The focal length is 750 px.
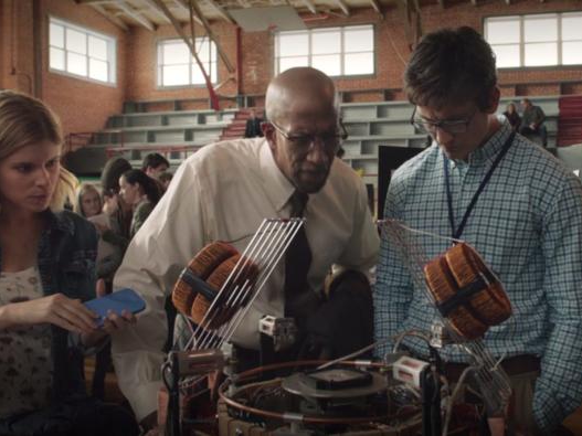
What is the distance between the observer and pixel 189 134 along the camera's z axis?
51.5ft

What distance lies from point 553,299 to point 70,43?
15401mm

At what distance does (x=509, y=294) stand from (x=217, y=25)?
51.9 ft

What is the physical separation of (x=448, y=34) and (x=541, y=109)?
1148 cm

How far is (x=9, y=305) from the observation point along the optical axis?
1508 millimetres

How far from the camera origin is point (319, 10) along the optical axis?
50.5 ft

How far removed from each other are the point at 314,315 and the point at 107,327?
352 millimetres

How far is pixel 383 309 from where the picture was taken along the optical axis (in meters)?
1.63

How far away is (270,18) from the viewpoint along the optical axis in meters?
13.7

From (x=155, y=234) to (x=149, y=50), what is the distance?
1604 centimetres

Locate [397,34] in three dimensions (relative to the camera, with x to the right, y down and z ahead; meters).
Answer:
(2.13, -3.70, 14.94)

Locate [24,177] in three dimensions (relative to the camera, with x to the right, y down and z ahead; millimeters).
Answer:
(-557, -86, 1667)

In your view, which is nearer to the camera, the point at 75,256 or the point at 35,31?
the point at 75,256

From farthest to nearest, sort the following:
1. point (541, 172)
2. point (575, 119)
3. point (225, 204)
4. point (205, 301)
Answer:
1. point (575, 119)
2. point (225, 204)
3. point (541, 172)
4. point (205, 301)

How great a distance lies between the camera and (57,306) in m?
1.38

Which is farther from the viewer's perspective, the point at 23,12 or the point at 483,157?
the point at 23,12

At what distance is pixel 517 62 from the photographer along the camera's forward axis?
46.1ft

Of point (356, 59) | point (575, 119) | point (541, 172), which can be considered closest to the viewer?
point (541, 172)

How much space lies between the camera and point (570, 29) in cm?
1369

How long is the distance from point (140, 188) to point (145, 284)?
3.17 metres

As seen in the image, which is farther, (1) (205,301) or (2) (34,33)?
(2) (34,33)

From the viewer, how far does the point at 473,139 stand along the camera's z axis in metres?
1.49

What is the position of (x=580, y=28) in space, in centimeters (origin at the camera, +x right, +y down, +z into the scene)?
(545, -360, 1360)
